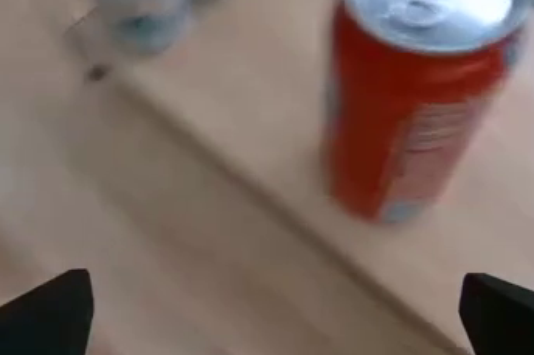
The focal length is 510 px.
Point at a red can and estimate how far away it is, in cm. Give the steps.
Location: (418, 81)
Edges: (332, 58), (498, 91)
Span in the image = sqrt((498 - 332)**2 + (91 - 58)**2) = 169 px
True span ~ 5.5 cm
Distance from the camera = focal length * true span / span in the image = 510 * 5.5 / 169 = 16.6 cm
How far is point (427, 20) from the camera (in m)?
0.154
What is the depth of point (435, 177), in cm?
21.3
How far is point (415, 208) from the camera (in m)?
0.241
